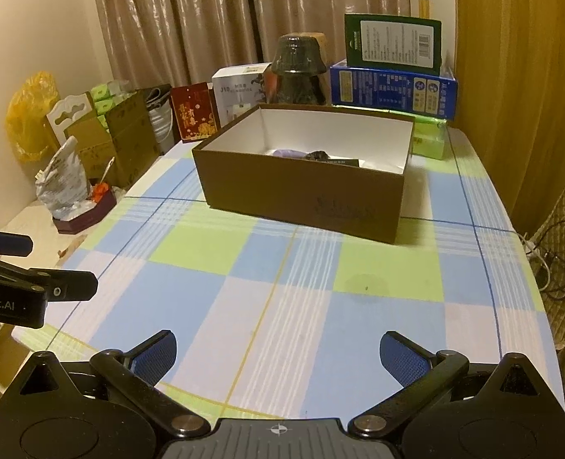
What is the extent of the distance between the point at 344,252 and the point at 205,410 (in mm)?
280

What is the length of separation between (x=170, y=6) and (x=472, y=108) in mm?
1551

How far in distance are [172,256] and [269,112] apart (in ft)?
1.25

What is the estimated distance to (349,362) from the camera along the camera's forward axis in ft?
0.99

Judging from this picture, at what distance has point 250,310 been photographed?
37.1 cm

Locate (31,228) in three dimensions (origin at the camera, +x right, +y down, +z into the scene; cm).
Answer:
(-116.6, -3.4, 110.4)

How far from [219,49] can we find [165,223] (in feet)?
4.56

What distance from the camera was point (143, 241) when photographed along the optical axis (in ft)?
1.65

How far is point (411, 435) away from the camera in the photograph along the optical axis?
0.156 ft

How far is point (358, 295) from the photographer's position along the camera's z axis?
373mm

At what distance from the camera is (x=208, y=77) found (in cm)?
160.7

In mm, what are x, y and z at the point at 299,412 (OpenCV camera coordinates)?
(17, 176, 261)

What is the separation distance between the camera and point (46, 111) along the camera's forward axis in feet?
3.62

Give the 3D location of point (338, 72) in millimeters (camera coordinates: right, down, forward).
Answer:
(123, -345, 612)

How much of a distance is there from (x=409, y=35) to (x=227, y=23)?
48.79 inches

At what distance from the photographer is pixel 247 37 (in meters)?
1.41

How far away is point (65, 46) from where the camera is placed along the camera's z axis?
1282 mm

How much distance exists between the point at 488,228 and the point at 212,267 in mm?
453

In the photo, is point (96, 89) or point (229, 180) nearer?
point (229, 180)

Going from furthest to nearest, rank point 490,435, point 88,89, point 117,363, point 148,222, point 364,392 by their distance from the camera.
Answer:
point 88,89
point 148,222
point 364,392
point 117,363
point 490,435

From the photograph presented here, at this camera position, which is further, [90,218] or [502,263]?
[90,218]

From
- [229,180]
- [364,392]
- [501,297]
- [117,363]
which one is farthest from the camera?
[229,180]

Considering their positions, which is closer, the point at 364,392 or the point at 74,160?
the point at 364,392
